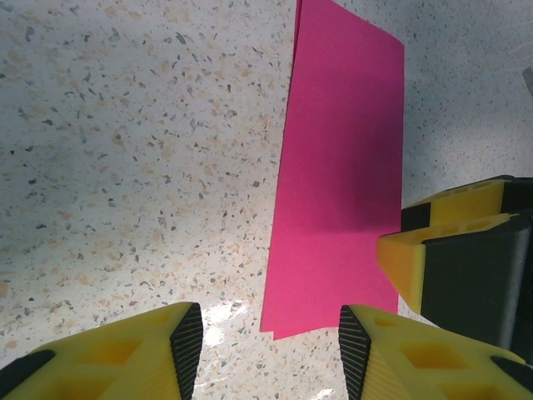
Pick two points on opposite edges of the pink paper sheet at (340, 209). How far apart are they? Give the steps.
True span ≈ 19.7 cm
Edge pixels: (327, 326), (362, 20)
Span in pixels = √((362 - 327)² + (326 - 20)²) = 308 px
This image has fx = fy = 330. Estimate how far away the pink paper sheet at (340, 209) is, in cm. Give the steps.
Distance from the camera = focal length · true span / span in pixels = 330 · 19.7 / 308 = 21.1 cm
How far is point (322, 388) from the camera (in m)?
0.205
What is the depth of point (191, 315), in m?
0.084
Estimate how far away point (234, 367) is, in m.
0.165
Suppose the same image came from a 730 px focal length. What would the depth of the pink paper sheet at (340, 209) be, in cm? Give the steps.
Distance from the camera = focal length · true span / span in pixels = 730 · 19.7 / 308 = 46.7 cm
